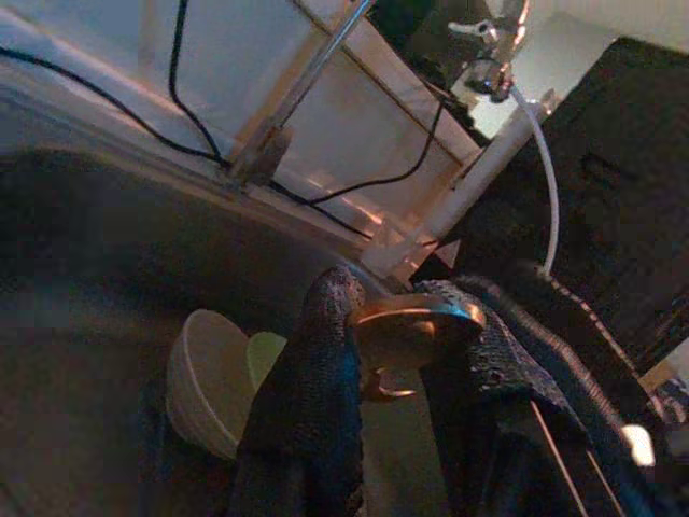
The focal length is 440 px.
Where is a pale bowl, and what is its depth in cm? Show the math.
Location: (209, 376)
Endpoints: (193, 442), (228, 319)
Apparent size = √((228 - 193)² + (442 - 319)²) = 128 px
Actual size ≈ 12.5 cm
Distance from the camera = focal length · actual size / apparent size = 440 · 12.5 / 128 = 43.0 cm
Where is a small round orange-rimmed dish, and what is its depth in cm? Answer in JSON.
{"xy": [413, 322], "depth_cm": 7.5}
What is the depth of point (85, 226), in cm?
38.5
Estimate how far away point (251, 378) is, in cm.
43.5
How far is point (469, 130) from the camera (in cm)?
69.5
